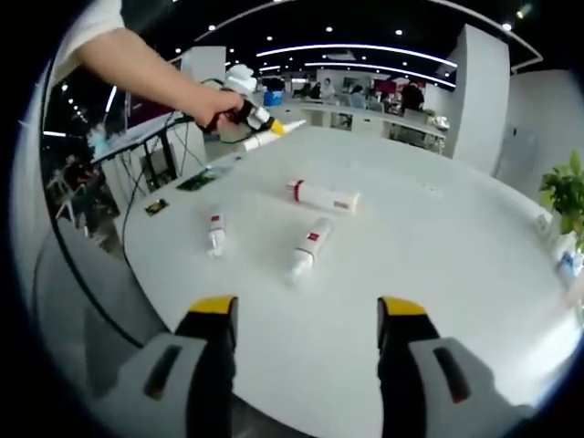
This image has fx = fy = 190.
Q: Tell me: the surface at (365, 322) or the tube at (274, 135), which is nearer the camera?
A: surface at (365, 322)
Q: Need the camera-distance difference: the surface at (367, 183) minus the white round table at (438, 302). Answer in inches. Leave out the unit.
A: 10.9
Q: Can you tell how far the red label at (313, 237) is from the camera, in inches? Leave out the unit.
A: 10.6
